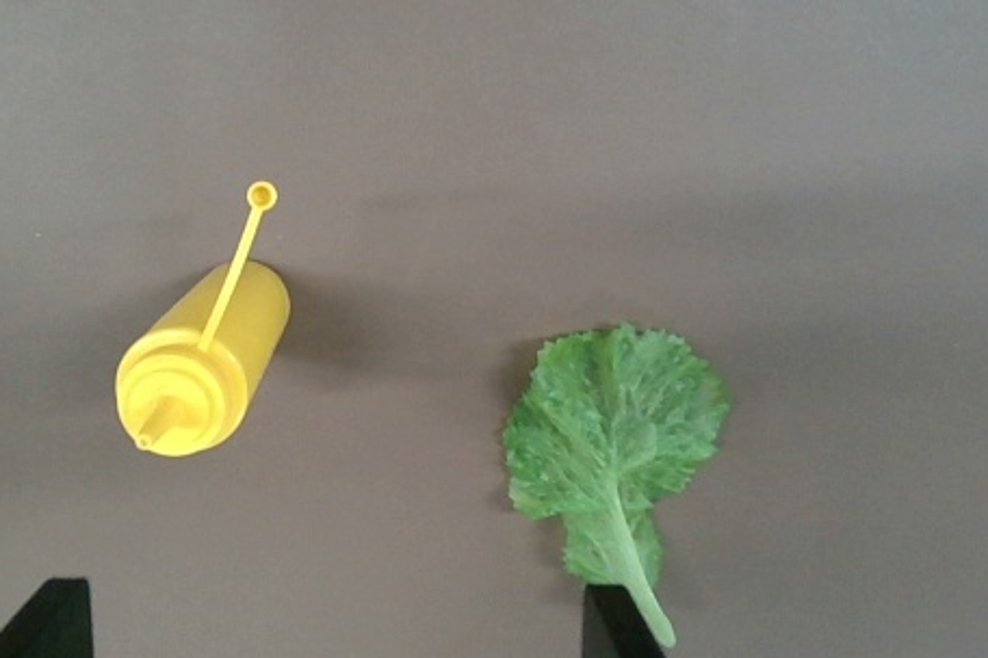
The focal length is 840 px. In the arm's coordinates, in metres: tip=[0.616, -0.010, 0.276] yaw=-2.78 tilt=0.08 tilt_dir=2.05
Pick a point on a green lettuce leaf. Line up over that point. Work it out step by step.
Green lettuce leaf: at (618, 414)
Going straight down, the gripper lands at: (367, 307)
Error right in the picture: about 0.128 m
Error up in the picture: about -0.056 m
Picture right, in the arm's axes = (cos(yaw), sin(yaw)) = (cos(-2.78), sin(-2.78)) = (-0.935, -0.354)
Picture up, in the arm's axes = (-sin(yaw), cos(yaw)) = (0.354, -0.935)
Move = error right * picture right + error up * picture up = 0.128 * (-0.935, -0.354) + (-0.056) * (0.354, -0.935) = (-0.140, 0.007) m
Goal = tip + move = (0.616, -0.010) + (-0.140, 0.007) = (0.476, -0.003) m
Distance to move = sqrt((-0.140)^2 + 0.007^2) = 0.140 m
Lined up to begin with (within 0.02 m)? 0.140 >= 0.02, so no
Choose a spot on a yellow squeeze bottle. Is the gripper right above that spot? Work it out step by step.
Yellow squeeze bottle: at (189, 375)
Going straight down, the gripper lands at: (367, 307)
Error right in the picture: about -0.058 m
Error up in the picture: about 0.009 m (measured parallel to the ground, though from here the point appears below the landing spot)
Picture right, in the arm's axes = (cos(yaw), sin(yaw)) = (cos(-2.78), sin(-2.78)) = (-0.935, -0.354)
Picture up, in the arm's axes = (-sin(yaw), cos(yaw)) = (0.354, -0.935)
Move = error right * picture right + error up * picture up = -0.058 * (-0.935, -0.354) + 0.009 * (0.354, -0.935) = (0.057, 0.012) m
Goal = tip + move = (0.616, -0.010) + (0.057, 0.012) = (0.673, 0.002) m
Distance to move = sqrt(0.057^2 + 0.012^2) = 0.058 m
Lined up (within 0.02 m)? 0.058 >= 0.02, so no
